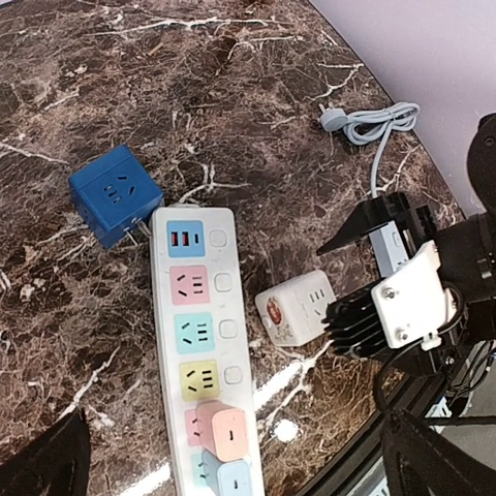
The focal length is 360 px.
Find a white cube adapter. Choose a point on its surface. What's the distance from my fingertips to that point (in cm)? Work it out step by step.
Where the fingertips would meet: pixel (240, 436), depth ≈ 9.2 cm
White cube adapter: pixel (292, 307), depth ≈ 30.8 cm
Forward = object depth - fingertip depth = 30.8 - 9.2 = 21.6 cm
Right of the fingertips ≈ 5.1 cm
Down from the fingertips ≈ -0.3 cm
Distance = sqrt(forward^2 + right^2 + down^2) = sqrt(21.6^2 + 5.1^2 + (-0.3)^2) = 22.2 cm
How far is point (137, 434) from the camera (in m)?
0.29
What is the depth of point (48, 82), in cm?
33.4
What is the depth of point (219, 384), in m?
0.29
